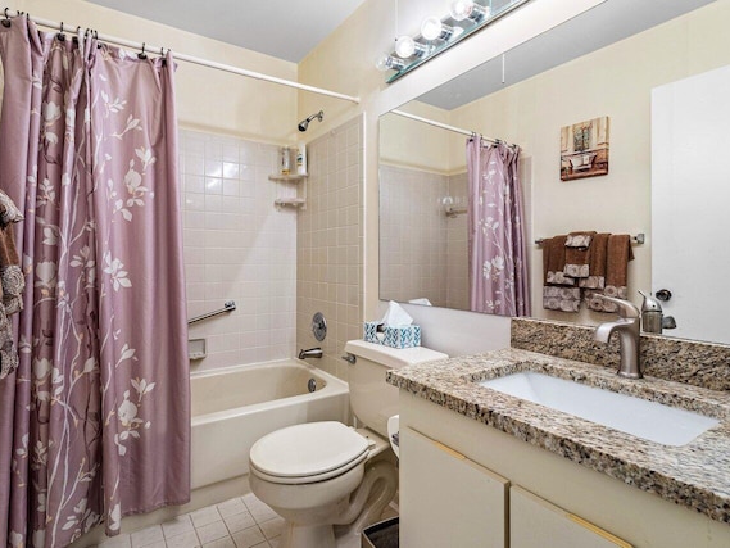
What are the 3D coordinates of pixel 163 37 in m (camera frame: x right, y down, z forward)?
(-1.18, -1.38, 2.12)

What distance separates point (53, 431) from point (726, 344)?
2019 millimetres

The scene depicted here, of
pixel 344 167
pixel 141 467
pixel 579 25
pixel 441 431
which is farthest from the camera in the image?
pixel 344 167

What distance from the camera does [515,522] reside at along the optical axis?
2.19ft

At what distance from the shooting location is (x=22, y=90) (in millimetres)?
1283

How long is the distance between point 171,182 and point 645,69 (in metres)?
1.66

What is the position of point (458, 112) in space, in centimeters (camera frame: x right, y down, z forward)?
(36, -63, 147)

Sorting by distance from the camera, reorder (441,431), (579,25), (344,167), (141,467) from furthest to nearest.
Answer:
(344,167)
(141,467)
(579,25)
(441,431)

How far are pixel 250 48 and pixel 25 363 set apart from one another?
2.14 m

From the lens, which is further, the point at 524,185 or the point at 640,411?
the point at 524,185

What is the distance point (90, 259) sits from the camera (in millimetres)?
1401

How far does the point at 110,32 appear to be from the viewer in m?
1.97

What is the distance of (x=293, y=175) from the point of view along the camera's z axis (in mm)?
2448

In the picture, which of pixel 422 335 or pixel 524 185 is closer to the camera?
pixel 524 185

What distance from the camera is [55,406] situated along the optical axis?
130 cm

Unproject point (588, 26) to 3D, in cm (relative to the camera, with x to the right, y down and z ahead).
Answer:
(64, -71, 111)

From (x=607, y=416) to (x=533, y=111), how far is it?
3.05 feet

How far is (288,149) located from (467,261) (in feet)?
5.10

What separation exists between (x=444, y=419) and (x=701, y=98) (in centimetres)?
95

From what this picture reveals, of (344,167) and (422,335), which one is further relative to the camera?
(344,167)

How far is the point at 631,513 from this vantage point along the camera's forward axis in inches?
21.5

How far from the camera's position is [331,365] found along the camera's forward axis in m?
2.22

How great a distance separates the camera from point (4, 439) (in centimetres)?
120
